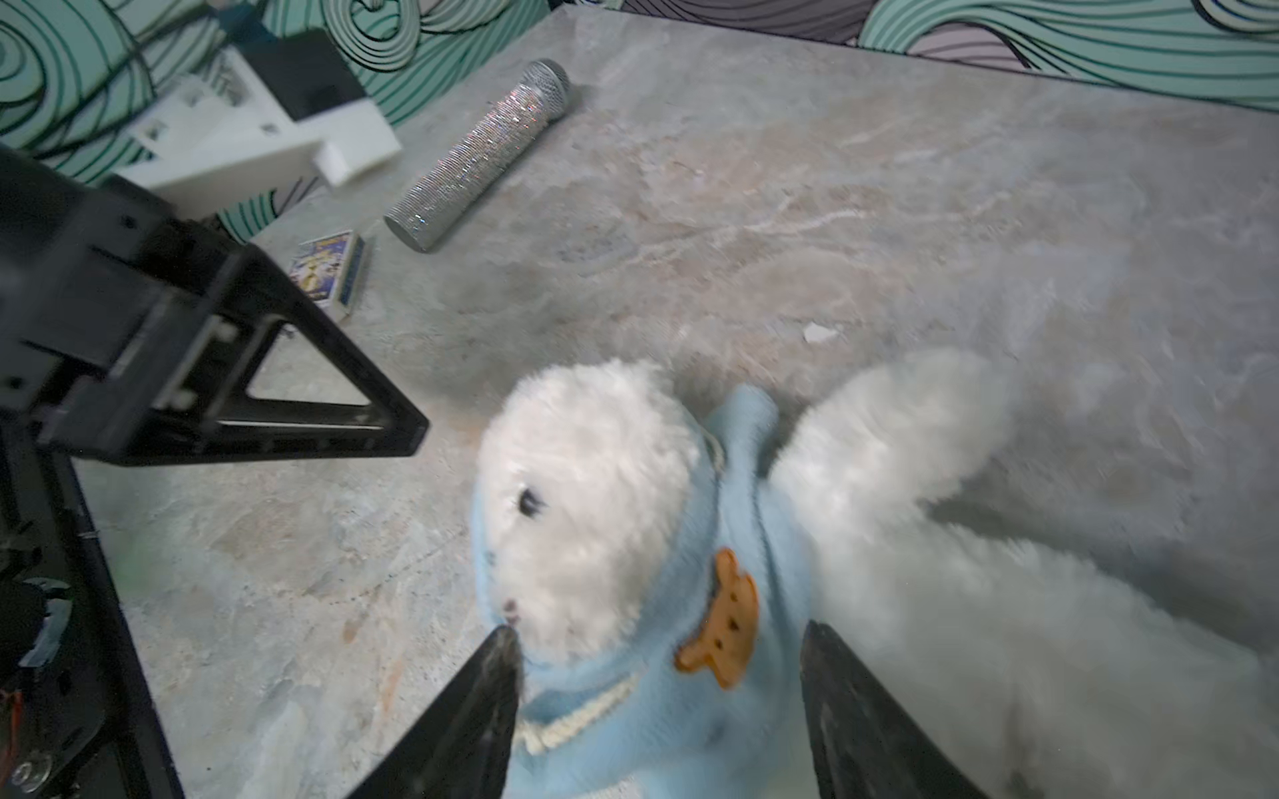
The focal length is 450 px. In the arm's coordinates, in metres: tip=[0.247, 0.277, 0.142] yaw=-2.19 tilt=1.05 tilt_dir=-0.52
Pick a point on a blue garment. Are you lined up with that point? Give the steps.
Blue garment: at (690, 736)
Going straight down, the gripper lands at: (684, 667)
Error right in the image ≈ 0.000 m
Error up in the image ≈ -0.017 m
Image right, in the arm's axes = (cos(yaw), sin(yaw)) = (cos(-2.19), sin(-2.19)) = (-0.580, -0.814)
Image up, in the arm's axes = (-sin(yaw), cos(yaw)) = (0.814, -0.580)
Move = error right * image right + error up * image up = 0.000 * (-0.580, -0.814) + (-0.017) * (0.814, -0.580) = (-0.014, 0.010) m
Goal = tip + move = (0.247, 0.277) + (-0.014, 0.010) = (0.233, 0.287) m
Length of the move = sqrt((-0.014)^2 + 0.010^2) = 0.017 m
Lined up (within 0.02 m)? 0.017 < 0.02, so yes
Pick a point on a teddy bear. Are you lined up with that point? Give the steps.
Teddy bear: at (668, 544)
Going straight down, the gripper lands at: (684, 667)
Error right in the image ≈ -0.002 m
Error up in the image ≈ 0.033 m
Image right, in the arm's axes = (cos(yaw), sin(yaw)) = (cos(-2.19), sin(-2.19)) = (-0.580, -0.814)
Image up, in the arm's axes = (-sin(yaw), cos(yaw)) = (0.814, -0.580)
Move = error right * image right + error up * image up = -0.002 * (-0.580, -0.814) + 0.033 * (0.814, -0.580) = (0.028, -0.018) m
Goal = tip + move = (0.247, 0.277) + (0.028, -0.018) = (0.275, 0.259) m
Length of the move = sqrt(0.028^2 + (-0.018)^2) = 0.033 m
Lined up (within 0.02 m)? 0.033 >= 0.02, so no
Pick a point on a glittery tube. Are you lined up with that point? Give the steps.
Glittery tube: at (441, 195)
Going straight down, the gripper lands at: (684, 667)
Error right in the image ≈ -0.208 m
Error up in the image ≈ 0.347 m
Image right, in the arm's axes = (cos(yaw), sin(yaw)) = (cos(-2.19), sin(-2.19)) = (-0.580, -0.814)
Image up, in the arm's axes = (-sin(yaw), cos(yaw)) = (0.814, -0.580)
Move = error right * image right + error up * image up = -0.208 * (-0.580, -0.814) + 0.347 * (0.814, -0.580) = (0.403, -0.032) m
Goal = tip + move = (0.247, 0.277) + (0.403, -0.032) = (0.650, 0.245) m
Length of the move = sqrt(0.403^2 + (-0.032)^2) = 0.404 m
Lined up (within 0.02 m)? 0.404 >= 0.02, so no
